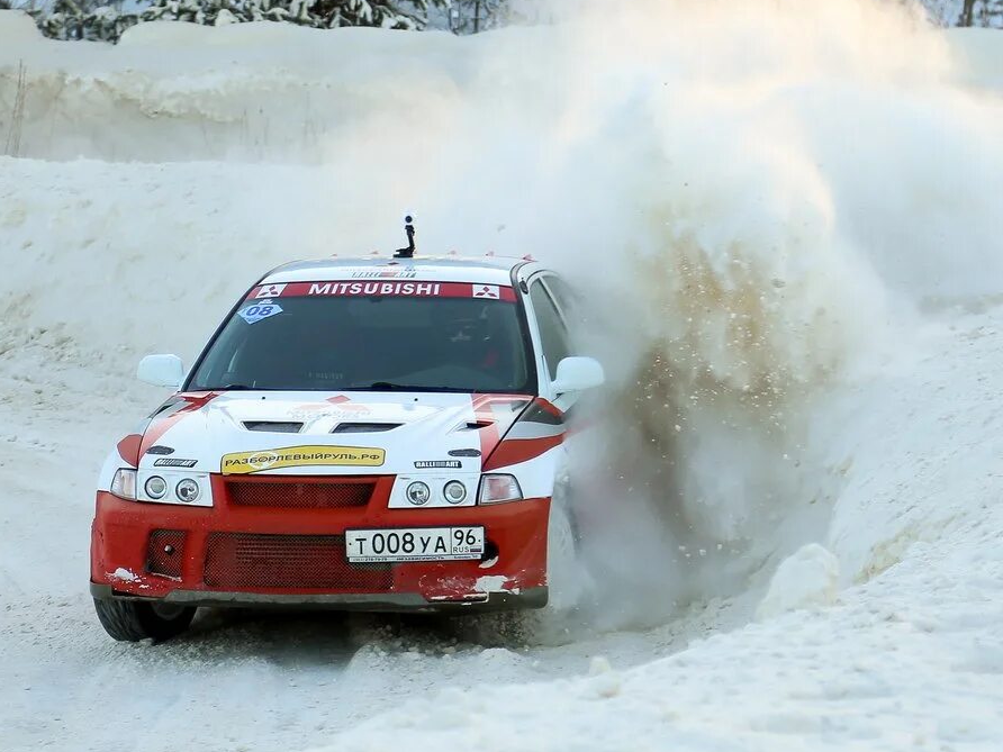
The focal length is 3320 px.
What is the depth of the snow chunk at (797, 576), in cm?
1157.8
